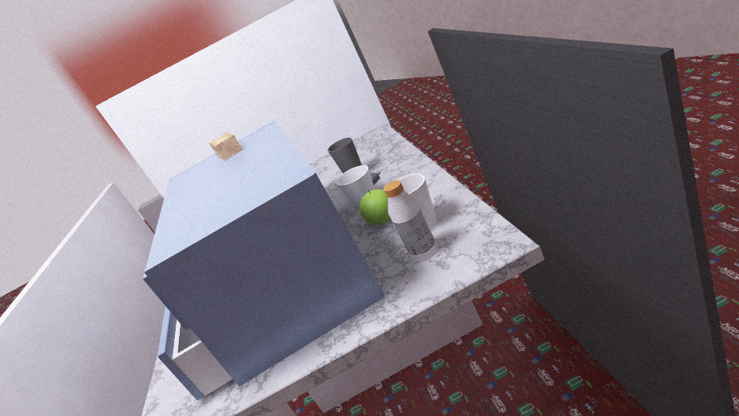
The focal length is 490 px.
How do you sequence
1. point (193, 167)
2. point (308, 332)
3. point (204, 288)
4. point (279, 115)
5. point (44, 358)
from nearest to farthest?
point (204, 288), point (308, 332), point (44, 358), point (193, 167), point (279, 115)

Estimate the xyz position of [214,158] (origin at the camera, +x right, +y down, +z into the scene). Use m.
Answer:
(-0.329, -0.106, 1.041)

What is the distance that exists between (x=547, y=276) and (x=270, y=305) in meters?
1.137

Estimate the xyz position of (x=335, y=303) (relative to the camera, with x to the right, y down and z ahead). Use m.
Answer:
(-0.053, 0.147, 0.754)

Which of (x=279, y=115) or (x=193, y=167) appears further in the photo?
(x=279, y=115)

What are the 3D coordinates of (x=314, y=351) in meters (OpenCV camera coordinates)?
(-0.083, 0.217, 0.742)

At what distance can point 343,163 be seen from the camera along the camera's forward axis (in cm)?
117.6

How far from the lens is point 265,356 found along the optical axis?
74.7 cm

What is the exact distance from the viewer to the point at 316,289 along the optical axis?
28.97 inches

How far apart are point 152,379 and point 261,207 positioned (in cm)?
44.1

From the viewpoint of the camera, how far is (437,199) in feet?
3.171

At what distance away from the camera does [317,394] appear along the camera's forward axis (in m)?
1.839

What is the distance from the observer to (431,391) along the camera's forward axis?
173.8 centimetres

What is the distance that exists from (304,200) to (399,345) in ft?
4.223

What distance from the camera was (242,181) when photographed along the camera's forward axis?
0.804m

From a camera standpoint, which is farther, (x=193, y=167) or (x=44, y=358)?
(x=193, y=167)

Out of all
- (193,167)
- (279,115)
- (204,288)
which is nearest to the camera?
(204,288)

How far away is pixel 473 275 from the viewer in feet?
2.385

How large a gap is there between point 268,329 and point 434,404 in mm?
1139

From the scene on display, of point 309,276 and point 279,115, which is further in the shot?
point 279,115

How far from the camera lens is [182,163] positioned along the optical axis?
141.9 centimetres

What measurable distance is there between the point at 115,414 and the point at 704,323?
108.1 centimetres

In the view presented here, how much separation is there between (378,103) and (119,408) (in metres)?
1.025
